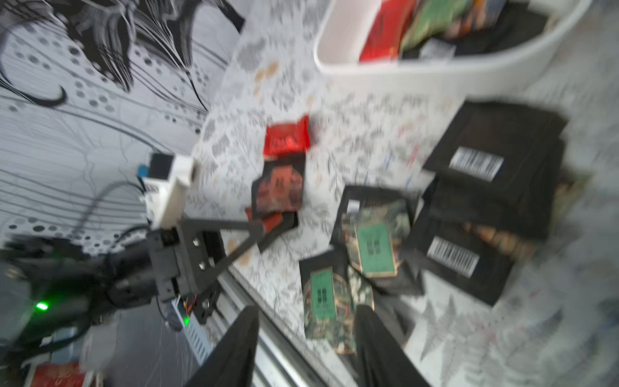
> Okay, the red tea bag near (287, 139) versus the black barcode sachet near (461, 260): which one's closer to the camera? Answer in a sentence.
The black barcode sachet is the nearer one.
> Quick one: depth of the dark sachet near (278, 188)? Roughly is fine. Answer in a sentence.
I'd say 34 centimetres.
> Is the black barcode sachet near (461, 260) more than 0.9 centimetres in width?
yes
> how far the black barcode sachet near (461, 260) from the red tea bag near (287, 139)
Roughly is fine. Tell me briefly.
Around 26 centimetres.
